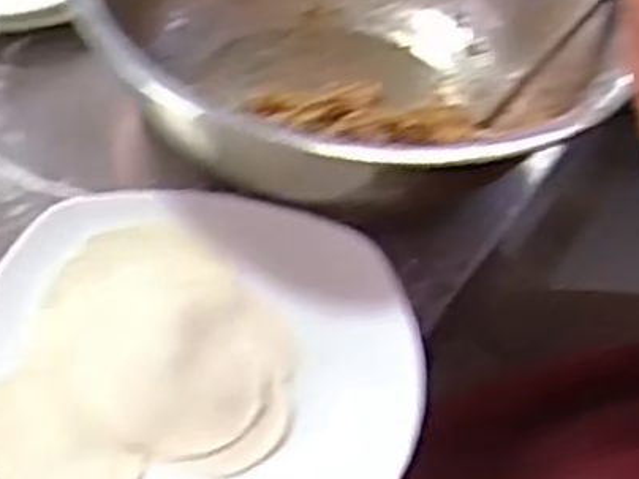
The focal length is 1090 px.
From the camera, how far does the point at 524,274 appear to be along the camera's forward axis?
0.770m

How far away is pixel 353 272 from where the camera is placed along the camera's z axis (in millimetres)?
495

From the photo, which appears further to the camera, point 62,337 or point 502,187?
point 502,187

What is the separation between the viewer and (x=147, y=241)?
0.482 metres

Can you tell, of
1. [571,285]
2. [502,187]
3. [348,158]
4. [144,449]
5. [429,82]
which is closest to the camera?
[144,449]

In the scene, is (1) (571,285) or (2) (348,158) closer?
(2) (348,158)

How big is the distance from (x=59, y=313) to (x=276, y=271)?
0.342 feet

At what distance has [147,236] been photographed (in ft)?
1.591

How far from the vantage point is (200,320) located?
0.456 m

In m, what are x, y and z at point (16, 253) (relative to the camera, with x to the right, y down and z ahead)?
(-0.133, 0.006, 0.468)

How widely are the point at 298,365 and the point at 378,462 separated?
59 mm

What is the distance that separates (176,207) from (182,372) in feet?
0.329

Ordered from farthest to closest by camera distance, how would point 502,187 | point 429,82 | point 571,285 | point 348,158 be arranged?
1. point 571,285
2. point 429,82
3. point 502,187
4. point 348,158

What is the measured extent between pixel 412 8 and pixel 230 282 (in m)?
0.274

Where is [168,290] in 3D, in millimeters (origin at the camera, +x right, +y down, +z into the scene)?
(-65, 22, 465)

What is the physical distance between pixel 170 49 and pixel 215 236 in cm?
14.8

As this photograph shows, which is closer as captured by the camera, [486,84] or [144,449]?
[144,449]

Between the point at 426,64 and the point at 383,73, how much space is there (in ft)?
0.082

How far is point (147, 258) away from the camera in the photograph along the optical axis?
0.476 metres

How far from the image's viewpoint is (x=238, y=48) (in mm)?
648

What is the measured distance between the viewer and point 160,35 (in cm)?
60.1

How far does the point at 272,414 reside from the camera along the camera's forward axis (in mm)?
437

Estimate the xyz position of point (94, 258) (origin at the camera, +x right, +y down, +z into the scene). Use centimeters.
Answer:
(-10.0, 0.8, 47.3)
